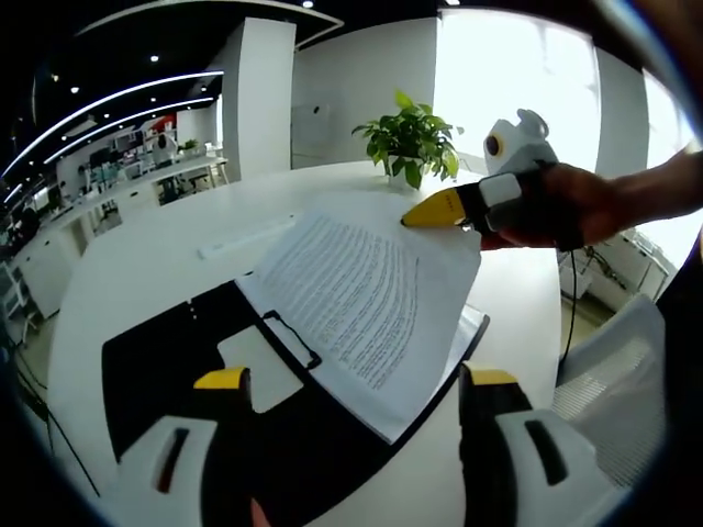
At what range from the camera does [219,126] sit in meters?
4.95

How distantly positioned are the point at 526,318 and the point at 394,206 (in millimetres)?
284

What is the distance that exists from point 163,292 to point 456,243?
42.0 cm

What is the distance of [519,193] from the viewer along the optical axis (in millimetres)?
137

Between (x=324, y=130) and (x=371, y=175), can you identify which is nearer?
(x=371, y=175)

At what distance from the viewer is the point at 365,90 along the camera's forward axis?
2.28 metres

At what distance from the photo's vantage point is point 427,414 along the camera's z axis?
17.6cm

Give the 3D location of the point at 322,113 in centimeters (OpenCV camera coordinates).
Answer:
(-44.2, -206.8, 269.8)

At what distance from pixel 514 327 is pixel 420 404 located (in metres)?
0.20

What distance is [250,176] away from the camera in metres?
2.48

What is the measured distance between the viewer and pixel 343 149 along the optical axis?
2.85 m

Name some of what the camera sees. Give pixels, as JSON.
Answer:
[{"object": "page", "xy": [352, 298]}]

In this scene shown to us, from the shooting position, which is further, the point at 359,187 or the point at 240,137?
the point at 240,137

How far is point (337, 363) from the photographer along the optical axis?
0.21 metres

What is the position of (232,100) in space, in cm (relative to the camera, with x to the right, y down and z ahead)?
(-142.6, -190.4, 192.4)

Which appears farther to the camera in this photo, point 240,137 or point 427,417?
point 240,137

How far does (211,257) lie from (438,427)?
444mm

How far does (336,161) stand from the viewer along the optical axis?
9.842 ft
